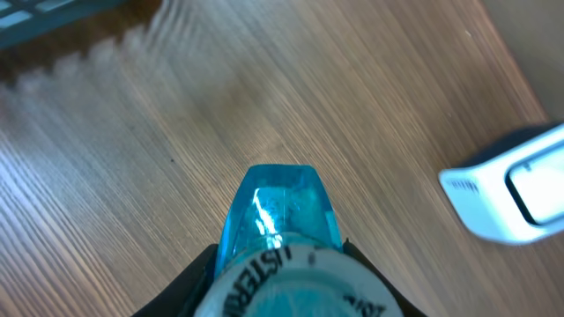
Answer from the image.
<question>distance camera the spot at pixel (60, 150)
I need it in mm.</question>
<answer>283 mm</answer>
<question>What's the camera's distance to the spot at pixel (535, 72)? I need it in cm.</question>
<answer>32.9 cm</answer>
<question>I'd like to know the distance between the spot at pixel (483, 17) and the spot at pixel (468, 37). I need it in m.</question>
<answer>0.031 m</answer>
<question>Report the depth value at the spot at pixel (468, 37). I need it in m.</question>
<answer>0.331 m</answer>
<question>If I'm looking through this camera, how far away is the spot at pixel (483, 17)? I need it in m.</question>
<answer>0.332 m</answer>
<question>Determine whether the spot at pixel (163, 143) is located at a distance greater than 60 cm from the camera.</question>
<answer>no</answer>
